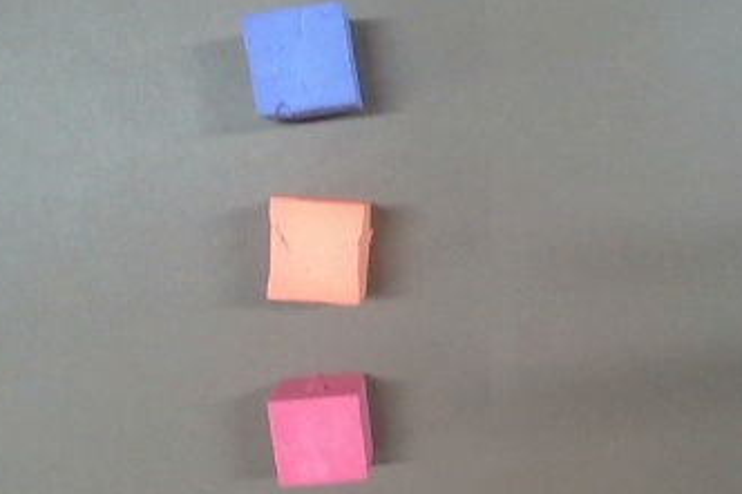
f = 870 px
teleop here, will the purple cube seen at <300, 45> fit between the pads at 1 inch open? True or false? false
How much jaw opening does the orange block seen at <320, 253> require (inches)? Round it. I'd estimate 2 inches.
Give the depth of the purple cube seen at <300, 45> relative to the camera. [inches] Round it. Close to 20 inches.
how far away is the orange block seen at <320, 253> from the purple cube seen at <300, 45>
[inches] Round it. Around 5 inches, point to point.
